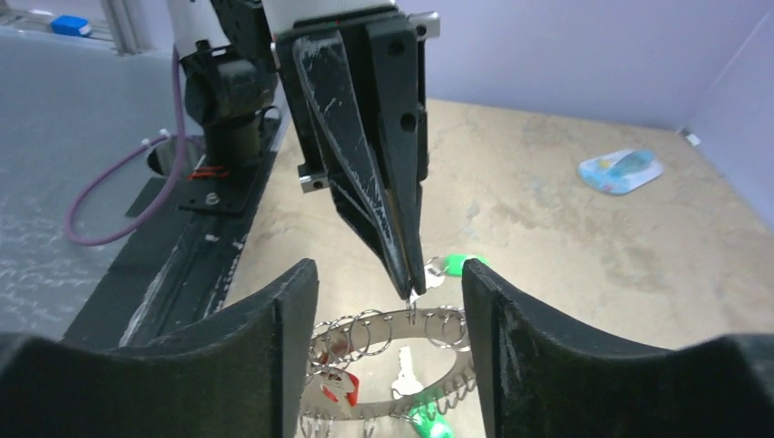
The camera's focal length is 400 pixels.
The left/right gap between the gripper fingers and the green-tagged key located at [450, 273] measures 6.0 centimetres right.
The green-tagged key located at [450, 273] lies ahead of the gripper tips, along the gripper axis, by 14.0 centimetres.
